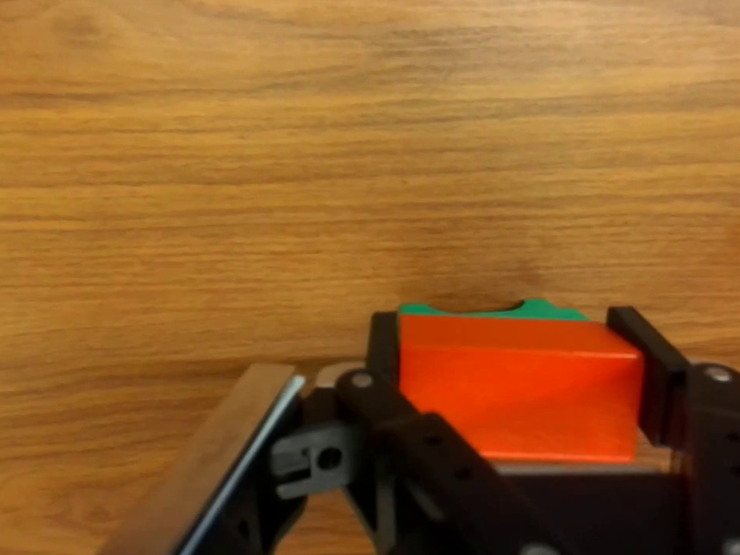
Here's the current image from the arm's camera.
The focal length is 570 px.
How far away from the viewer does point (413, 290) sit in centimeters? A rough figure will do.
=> 23 cm
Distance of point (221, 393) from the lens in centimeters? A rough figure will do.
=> 24 cm
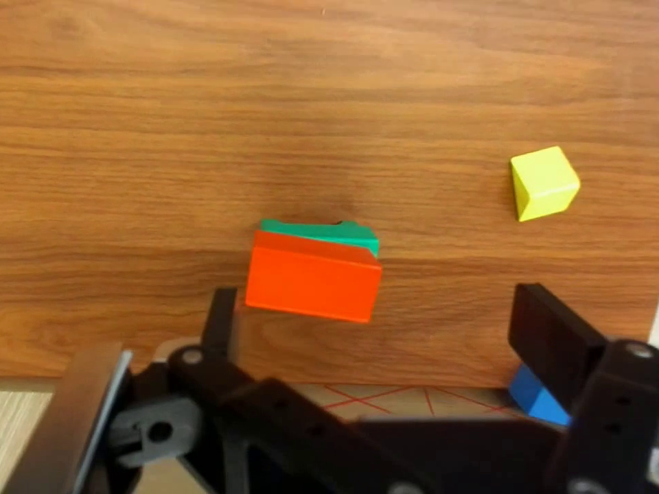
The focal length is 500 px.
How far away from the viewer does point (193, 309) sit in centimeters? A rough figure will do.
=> 33 cm
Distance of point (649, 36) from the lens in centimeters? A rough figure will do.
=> 30 cm
